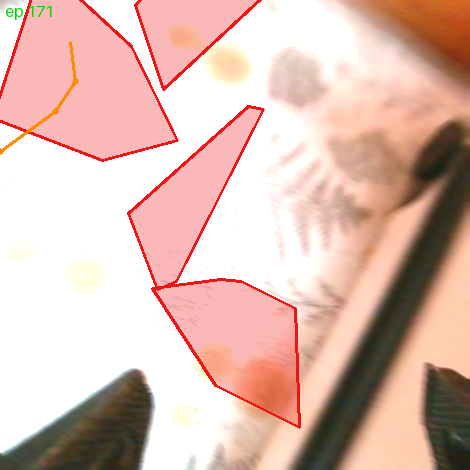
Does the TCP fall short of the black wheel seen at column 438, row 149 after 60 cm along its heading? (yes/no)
No.

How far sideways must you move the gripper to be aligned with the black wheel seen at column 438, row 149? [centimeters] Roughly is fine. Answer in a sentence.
The left-right offset of the black wheel seen at column 438, row 149 with respect to the end effector is 13 cm right.

